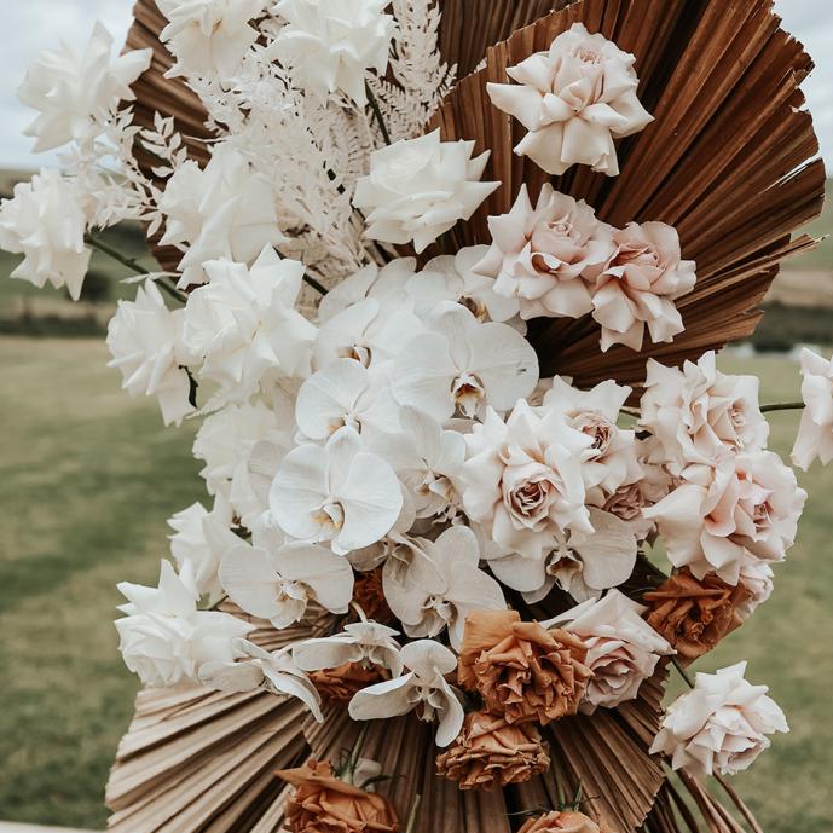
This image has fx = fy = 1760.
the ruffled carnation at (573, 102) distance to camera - 1.082 m
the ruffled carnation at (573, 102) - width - 0.088 m
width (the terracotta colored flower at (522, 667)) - 0.081 m
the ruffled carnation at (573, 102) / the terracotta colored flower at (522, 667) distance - 0.348 m
